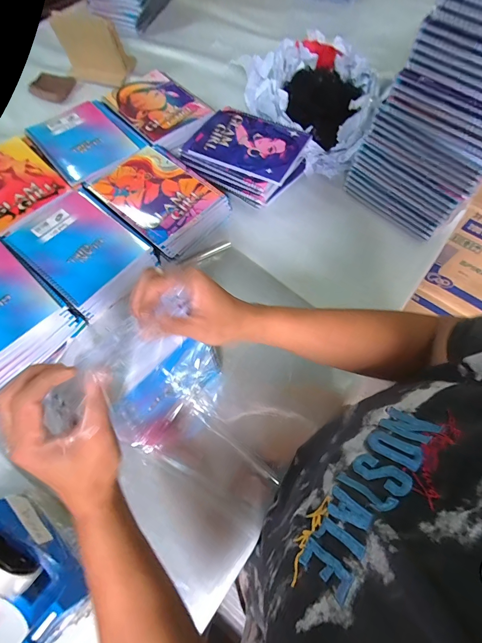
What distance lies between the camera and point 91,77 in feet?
2.670

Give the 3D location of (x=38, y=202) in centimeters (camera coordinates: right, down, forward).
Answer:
(-35.4, -20.8, 55.9)

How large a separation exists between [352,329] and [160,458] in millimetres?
325

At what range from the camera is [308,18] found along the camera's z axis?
1066 millimetres

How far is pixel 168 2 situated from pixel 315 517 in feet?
4.246

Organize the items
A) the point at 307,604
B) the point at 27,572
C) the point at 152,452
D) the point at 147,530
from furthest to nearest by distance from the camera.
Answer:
1. the point at 152,452
2. the point at 147,530
3. the point at 27,572
4. the point at 307,604

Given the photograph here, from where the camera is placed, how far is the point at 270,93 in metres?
0.640

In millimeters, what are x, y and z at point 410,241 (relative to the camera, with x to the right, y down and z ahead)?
(321, -150, 602)

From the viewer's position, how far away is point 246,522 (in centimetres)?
42.0

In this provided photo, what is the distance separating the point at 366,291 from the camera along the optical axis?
0.595m

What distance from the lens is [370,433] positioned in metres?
0.255

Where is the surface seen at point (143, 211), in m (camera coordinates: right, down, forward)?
(-0.168, -0.189, 0.551)

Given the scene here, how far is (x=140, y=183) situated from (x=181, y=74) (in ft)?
1.822

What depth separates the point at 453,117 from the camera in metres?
0.446

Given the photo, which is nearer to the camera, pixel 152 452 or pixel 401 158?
pixel 152 452

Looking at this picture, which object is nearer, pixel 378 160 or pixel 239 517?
pixel 239 517

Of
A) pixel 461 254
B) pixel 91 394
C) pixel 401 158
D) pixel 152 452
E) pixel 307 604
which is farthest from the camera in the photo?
pixel 461 254

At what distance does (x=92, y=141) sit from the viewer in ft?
2.068

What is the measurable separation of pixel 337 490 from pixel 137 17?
1.187m

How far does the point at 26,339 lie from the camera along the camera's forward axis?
1.540 ft

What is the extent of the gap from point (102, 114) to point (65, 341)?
48.1 centimetres

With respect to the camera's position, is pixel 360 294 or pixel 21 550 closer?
pixel 21 550

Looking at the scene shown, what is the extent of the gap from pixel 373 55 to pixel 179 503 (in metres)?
1.191
